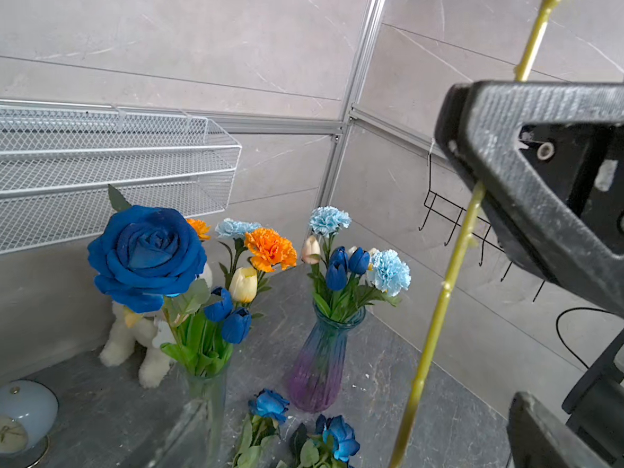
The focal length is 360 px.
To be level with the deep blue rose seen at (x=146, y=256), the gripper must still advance 14 centimeters.
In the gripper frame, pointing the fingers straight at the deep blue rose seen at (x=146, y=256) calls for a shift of 14 centimeters left and 4 centimeters down.
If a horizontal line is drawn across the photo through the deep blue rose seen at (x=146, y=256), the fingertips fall below it.
